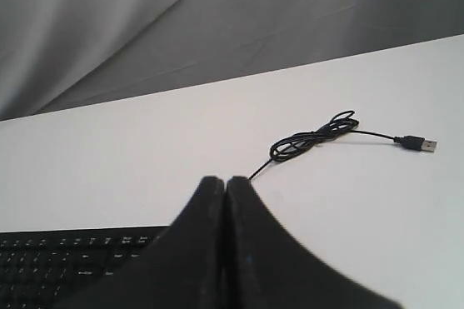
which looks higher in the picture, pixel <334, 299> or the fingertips In the picture, the fingertips appear higher than pixel <334, 299>.
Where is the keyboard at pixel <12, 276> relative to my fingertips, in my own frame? Roughly 20.9 cm to the left, 22.9 cm down and 23.7 cm forward.
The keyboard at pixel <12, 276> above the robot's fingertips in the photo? No.
